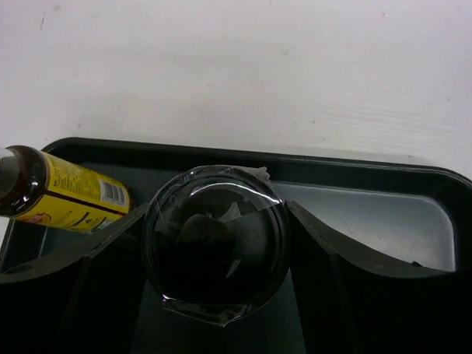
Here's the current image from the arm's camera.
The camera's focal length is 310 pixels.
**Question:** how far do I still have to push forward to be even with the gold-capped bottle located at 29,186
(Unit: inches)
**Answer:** Around 0.3in to go.

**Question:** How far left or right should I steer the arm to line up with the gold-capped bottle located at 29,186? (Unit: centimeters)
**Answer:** Maybe 9.1cm left.

